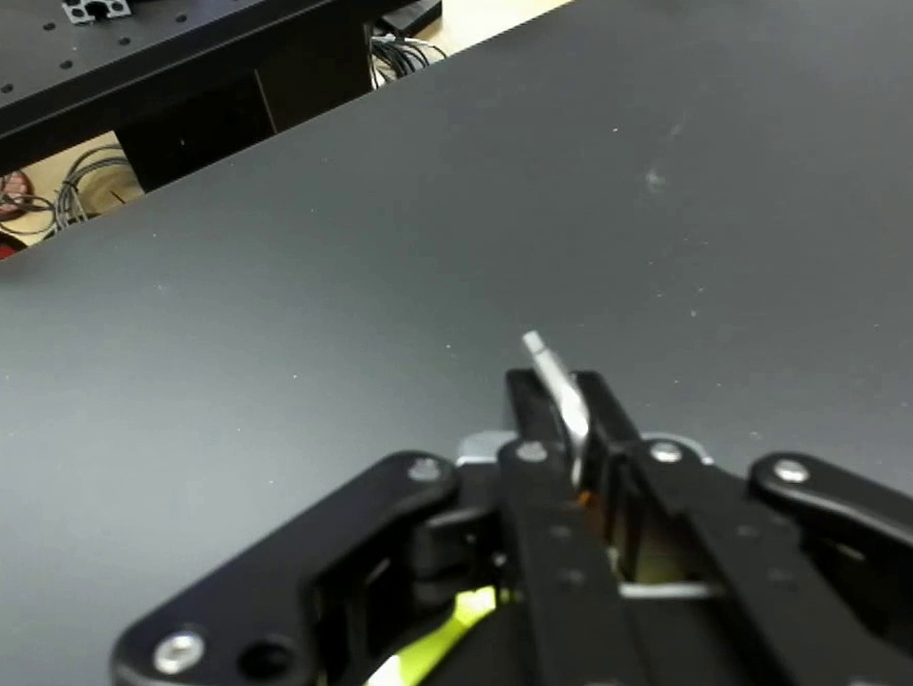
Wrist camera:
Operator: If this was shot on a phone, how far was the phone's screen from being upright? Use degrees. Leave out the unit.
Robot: 66
